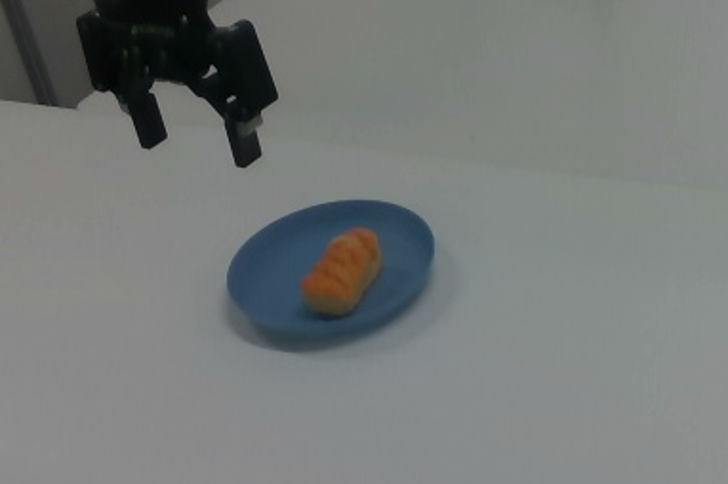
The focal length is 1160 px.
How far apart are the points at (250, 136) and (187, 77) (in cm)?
5.8
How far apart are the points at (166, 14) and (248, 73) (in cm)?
6.4
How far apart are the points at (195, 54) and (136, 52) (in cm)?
4.7
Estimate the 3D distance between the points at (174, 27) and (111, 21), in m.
0.040
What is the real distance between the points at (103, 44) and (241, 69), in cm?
12.4
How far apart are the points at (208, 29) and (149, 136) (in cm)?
12.2
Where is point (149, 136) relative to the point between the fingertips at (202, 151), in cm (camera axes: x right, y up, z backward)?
-4.2, 1.2, -1.2
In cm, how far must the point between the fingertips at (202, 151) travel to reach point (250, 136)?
6.0
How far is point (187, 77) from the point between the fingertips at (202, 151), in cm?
7.9
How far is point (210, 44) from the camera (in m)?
0.766
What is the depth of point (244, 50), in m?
0.760
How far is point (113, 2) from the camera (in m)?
0.743
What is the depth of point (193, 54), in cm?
77.0
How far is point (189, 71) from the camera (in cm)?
77.3
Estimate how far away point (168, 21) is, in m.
0.763
